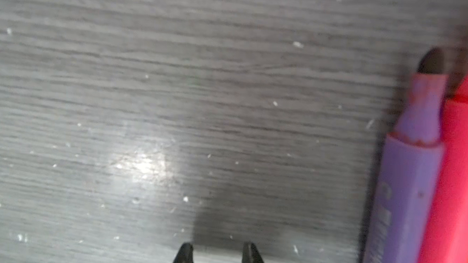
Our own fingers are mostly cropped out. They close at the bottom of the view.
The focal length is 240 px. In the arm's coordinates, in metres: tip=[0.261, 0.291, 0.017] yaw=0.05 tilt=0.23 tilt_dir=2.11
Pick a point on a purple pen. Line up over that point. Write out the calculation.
Purple pen: at (414, 147)
Going straight down, the gripper lands at: (226, 244)
Gap right in the picture ~ 0.057 m
Gap up in the picture ~ 0.048 m
Picture right, in the arm's axes = (cos(yaw), sin(yaw)) = (cos(0.05), sin(0.05)) = (0.999, 0.050)
Picture up, in the arm's axes = (-sin(yaw), cos(yaw)) = (-0.050, 0.999)
Move = gap right * picture right + gap up * picture up = 0.057 * (0.999, 0.050) + 0.048 * (-0.050, 0.999) = (0.055, 0.051) m
Goal = tip + move = (0.261, 0.291) + (0.055, 0.051) = (0.316, 0.342) m
Distance to move = sqrt(0.055**2 + 0.051**2) = 0.075 m
Lined up before the move (within 0.02 m)? 0.075 >= 0.02, so no
